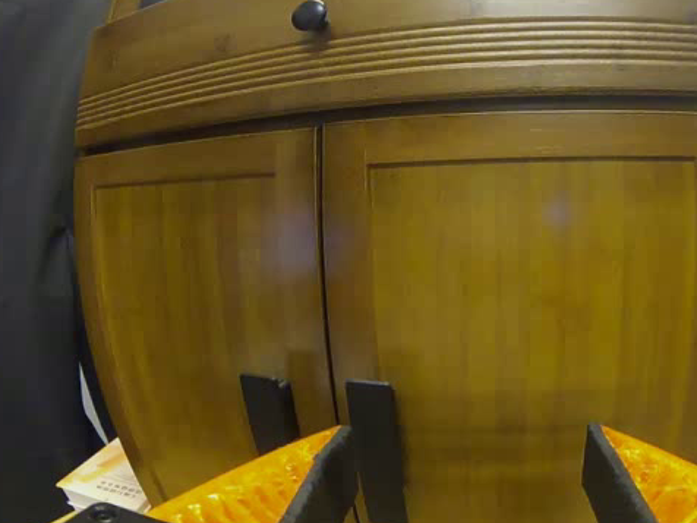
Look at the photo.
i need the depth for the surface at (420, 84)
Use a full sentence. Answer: In camera coordinates, the surface at (420, 84) has a depth of 11.0in.
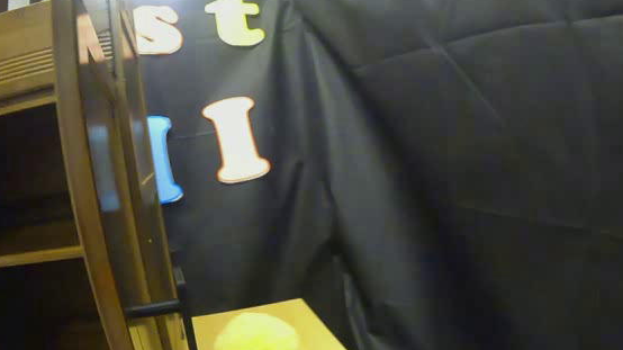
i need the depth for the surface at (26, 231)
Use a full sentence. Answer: In camera coordinates, the surface at (26, 231) has a depth of 18.7in.
